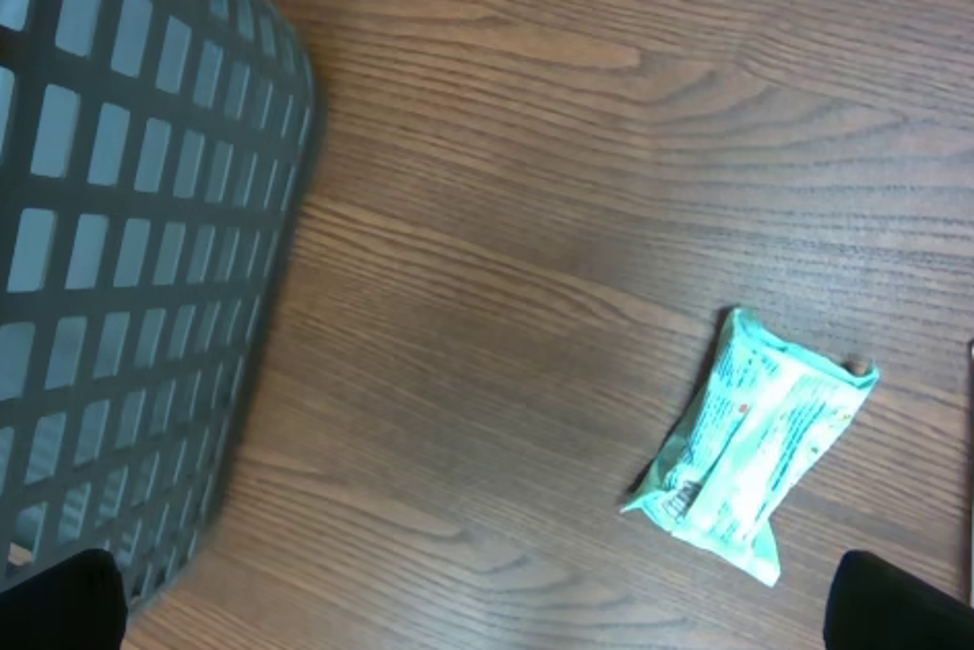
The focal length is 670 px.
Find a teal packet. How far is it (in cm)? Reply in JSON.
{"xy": [778, 401], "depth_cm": 33.9}
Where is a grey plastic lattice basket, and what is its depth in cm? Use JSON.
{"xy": [91, 161], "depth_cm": 21.2}
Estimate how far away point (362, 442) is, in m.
0.414
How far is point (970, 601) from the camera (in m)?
0.340
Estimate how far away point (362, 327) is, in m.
0.406
